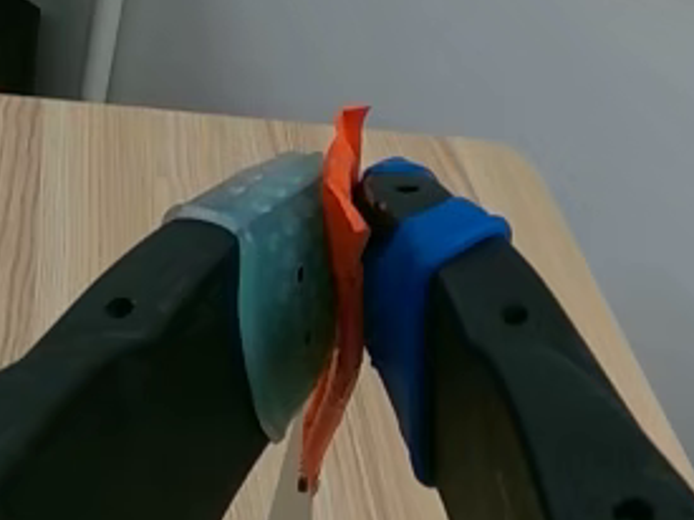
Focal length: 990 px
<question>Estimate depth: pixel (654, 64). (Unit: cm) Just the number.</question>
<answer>94.7</answer>
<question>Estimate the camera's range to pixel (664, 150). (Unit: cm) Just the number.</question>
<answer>98.2</answer>
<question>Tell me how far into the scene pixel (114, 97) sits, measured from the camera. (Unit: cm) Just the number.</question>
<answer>141.4</answer>
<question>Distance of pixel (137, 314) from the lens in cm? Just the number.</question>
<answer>8.8</answer>
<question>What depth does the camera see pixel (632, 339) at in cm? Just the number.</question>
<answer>111.6</answer>
